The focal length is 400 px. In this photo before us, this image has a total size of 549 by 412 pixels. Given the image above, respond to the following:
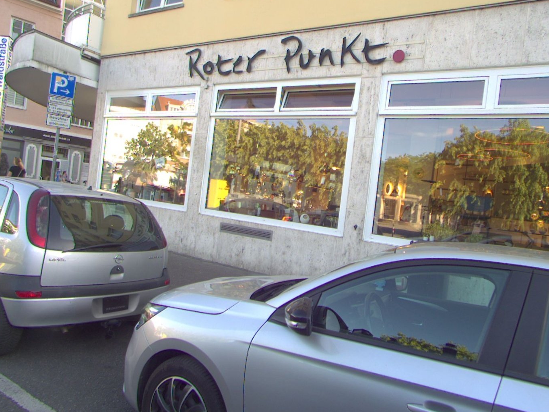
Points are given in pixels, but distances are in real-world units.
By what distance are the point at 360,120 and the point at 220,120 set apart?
320 centimetres

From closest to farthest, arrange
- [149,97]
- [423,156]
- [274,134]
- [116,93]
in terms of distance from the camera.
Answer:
[149,97] < [116,93] < [423,156] < [274,134]

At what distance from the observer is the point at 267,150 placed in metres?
20.7

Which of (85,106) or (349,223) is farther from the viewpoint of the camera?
(85,106)

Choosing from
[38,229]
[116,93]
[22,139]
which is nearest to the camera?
[38,229]

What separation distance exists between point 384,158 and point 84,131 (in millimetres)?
24623

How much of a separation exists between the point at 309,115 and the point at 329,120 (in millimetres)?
352

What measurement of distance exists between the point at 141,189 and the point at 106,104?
236cm

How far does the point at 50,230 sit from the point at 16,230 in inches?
12.7

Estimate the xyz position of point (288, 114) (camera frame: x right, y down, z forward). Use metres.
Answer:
(0.26, -1.59, 7.21)

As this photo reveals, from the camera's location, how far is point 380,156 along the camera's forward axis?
20.5 ft

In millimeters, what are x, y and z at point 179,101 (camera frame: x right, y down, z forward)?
(-2899, -3095, 12395)

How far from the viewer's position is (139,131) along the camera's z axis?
36.9ft

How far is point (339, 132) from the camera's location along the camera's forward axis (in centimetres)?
1298

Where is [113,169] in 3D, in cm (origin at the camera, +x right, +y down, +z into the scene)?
(-419, -91, 1061)

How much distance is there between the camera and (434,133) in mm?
11020

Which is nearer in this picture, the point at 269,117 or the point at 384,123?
the point at 384,123

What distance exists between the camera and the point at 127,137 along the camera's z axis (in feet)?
36.0

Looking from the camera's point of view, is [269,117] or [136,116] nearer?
[269,117]

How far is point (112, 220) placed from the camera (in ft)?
12.6

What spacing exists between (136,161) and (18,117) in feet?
58.2

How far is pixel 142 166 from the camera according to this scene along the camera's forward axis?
33.8 feet

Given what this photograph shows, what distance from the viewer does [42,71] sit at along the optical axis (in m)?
9.47
